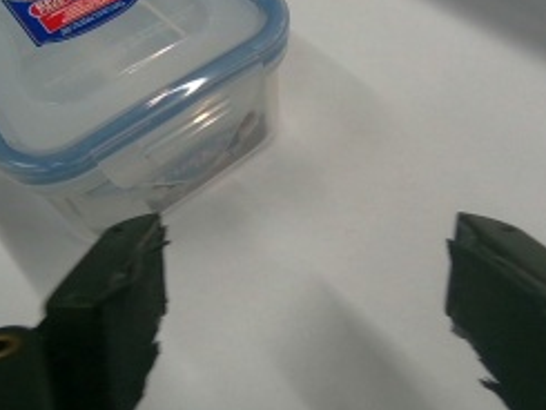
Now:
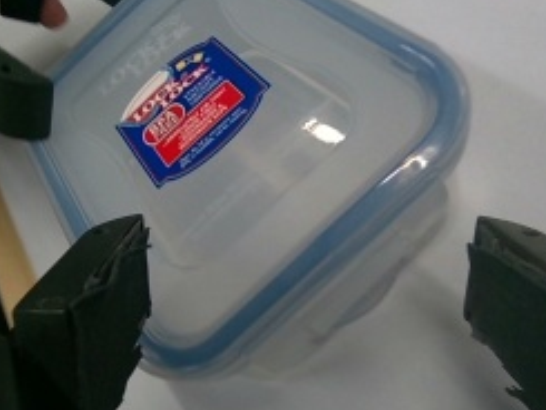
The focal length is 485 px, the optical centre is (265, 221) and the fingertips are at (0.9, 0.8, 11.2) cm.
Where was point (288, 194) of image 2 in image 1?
[147, 62]
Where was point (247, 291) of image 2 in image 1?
[102, 121]
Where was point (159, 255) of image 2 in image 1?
[28, 91]
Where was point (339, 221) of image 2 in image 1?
[184, 79]
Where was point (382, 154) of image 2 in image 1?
[222, 45]
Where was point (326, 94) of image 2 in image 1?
[187, 3]
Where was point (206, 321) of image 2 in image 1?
[61, 141]
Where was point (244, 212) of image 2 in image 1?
[110, 70]
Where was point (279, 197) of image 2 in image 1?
[140, 63]
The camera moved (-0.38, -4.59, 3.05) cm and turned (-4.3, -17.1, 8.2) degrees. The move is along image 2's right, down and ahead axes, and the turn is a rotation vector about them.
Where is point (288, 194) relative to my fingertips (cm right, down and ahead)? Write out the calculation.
In image 1: (147, 62)
Lens distortion: small
Without the rotation = (147, 62) rotated by (4.3, 17.1, -8.2) degrees = (269, 35)
Parallax in y = 35 - 194 = -159 px
Pixels from centre = 35 - 221 = -186 px
Depth = (focal length · move down - pixels from centre · move ahead) / parallax = (485 · (-4.59) - (-186) · 3.05) / (-159) = (-2226.15 - (-567.3)) / (-159) = -1658.85 / (-159) = 10.4 cm
Right of the camera = (x - centre x) · depth / focal length = (288 - 265) · 10.4 / 485 = 0.5 cm
Down from the camera = (y - centre y) · depth / focal length = (194 - 221) · 10.4 / 485 = -0.6 cm
Offset = (right, down, depth) - fingertips = (0.5, -0.6, 10.4) - (0.9, 0.8, 11.2) = (-0.4, -1.4, -0.8) cm
Is that point where the fingertips would close? maybe
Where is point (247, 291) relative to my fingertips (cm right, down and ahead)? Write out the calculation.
In image 1: (102, 121)
Lens distortion: small
Without the rotation = (102, 121) rotated by (4.3, 17.1, -8.2) degrees = (236, 102)
Parallax in y = 102 - 291 = -189 px
Pixels from centre = 102 - 221 = -119 px
Depth = (focal length · move down - pixels from centre · move ahead) / parallax = (485 · (-4.59) - (-119) · 3.05) / (-189) = (-2226.15 - (-362.95)) / (-189) = -1863.2 / (-189) = 9.9 cm
Right of the camera = (x - centre x) · depth / focal length = (247 - 265) · 9.9 / 485 = -0.4 cm
Down from the camera = (y - centre y) · depth / focal length = (291 - 221) · 9.9 / 485 = 1.4 cm
Offset = (right, down, depth) - fingertips = (-0.4, 1.4, 9.9) - (0.9, 0.8, 11.2) = (-1.3, 0.6, -1.3) cm
Is that point where the fingertips would close? yes
